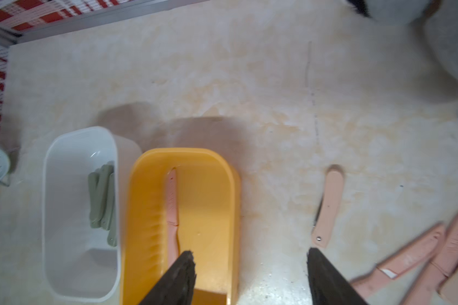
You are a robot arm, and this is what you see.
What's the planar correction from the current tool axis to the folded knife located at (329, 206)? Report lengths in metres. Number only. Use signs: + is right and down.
[+0.112, +0.077]

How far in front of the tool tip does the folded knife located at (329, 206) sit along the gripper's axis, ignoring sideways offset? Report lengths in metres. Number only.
0.139

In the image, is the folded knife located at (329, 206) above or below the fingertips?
above

